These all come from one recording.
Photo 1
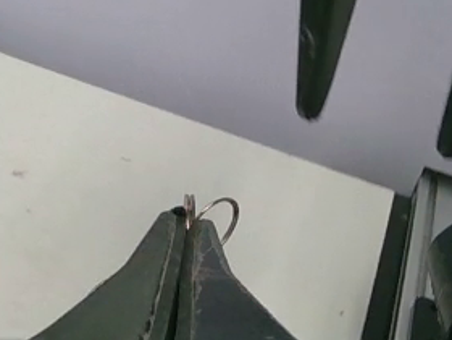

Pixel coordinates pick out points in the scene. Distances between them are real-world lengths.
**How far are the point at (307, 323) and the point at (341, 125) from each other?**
roughly 10.8 in

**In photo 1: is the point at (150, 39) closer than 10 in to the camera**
no

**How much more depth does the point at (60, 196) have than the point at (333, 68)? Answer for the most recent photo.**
Depth difference is 13.7 in.

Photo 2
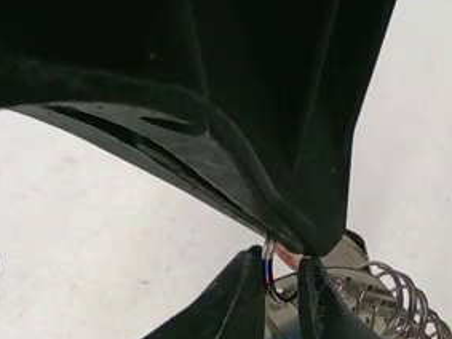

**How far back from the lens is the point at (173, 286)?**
Depth: 17.6 in.

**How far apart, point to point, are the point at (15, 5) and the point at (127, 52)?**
Looks like 0.6 in.

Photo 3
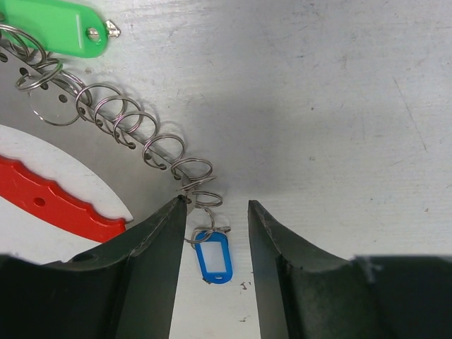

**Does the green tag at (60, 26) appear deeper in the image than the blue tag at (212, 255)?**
no

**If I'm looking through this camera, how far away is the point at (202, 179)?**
Its depth is about 6.3 in.

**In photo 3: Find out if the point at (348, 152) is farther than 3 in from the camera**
yes

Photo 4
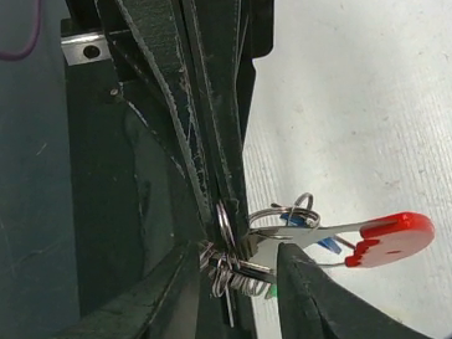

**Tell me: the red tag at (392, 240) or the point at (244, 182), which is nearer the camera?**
The point at (244, 182) is nearer the lens.

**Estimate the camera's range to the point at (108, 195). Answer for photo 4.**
It's about 17.9 in away.

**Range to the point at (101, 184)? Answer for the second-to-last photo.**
Depth: 6.6 in.

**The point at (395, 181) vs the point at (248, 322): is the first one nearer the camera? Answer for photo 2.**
no

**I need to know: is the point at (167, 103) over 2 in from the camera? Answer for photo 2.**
yes

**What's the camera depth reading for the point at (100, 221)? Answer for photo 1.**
Roughly 20.7 in.

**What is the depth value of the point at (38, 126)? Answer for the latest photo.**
It's about 20.1 in away.

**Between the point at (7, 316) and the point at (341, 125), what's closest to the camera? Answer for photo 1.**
That would be the point at (7, 316).

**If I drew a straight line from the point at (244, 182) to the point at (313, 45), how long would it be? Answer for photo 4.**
About 12.5 in apart.

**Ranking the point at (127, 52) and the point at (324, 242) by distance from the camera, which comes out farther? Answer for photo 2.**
The point at (324, 242), it's more distant.

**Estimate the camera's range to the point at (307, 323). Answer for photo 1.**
About 18.9 in from the camera.

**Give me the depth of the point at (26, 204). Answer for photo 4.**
It's about 19.2 in away.

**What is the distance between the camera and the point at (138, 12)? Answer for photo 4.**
Approximately 5.0 in.

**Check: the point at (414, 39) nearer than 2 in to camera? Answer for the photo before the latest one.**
no

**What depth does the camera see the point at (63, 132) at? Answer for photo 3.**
Close to 5.8 in.

